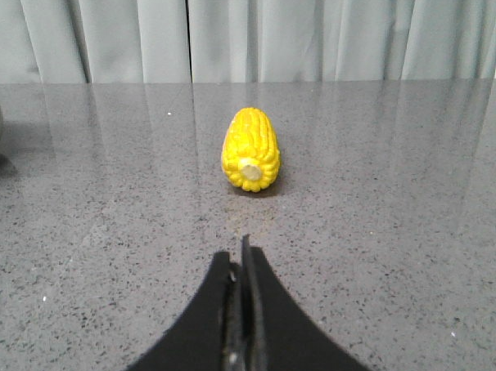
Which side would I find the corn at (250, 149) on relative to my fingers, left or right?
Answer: right
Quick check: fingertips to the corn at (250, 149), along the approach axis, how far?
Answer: 22.1 centimeters
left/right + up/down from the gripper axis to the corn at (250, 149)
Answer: 1.1 centimeters to the right, 3.0 centimeters down
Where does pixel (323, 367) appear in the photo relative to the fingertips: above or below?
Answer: below
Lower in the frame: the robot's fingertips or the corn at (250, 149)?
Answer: the robot's fingertips
